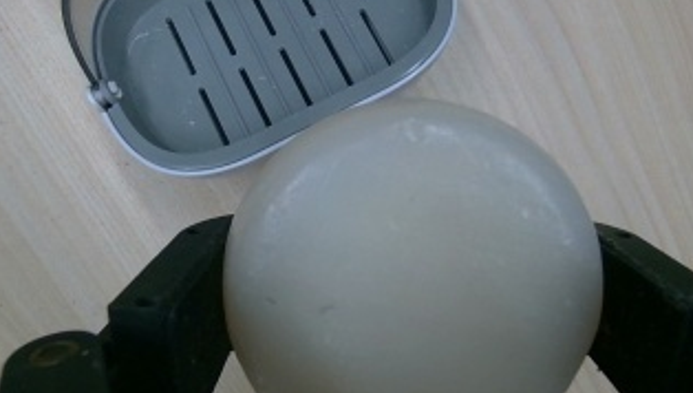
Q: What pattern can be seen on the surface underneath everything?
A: It has a light wood grain pattern.
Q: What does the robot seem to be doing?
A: Gripping a smooth, rounded, pale object
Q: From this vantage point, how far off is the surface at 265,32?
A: 0.194 m
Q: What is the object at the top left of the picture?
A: It is a grey oval tray or basket with slots in its base and a thin handle.
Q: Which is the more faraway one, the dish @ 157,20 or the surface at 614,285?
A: The dish @ 157,20
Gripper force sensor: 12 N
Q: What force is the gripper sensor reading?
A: The gripper force sensor reads 12 N.
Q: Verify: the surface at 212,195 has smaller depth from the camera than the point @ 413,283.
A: No
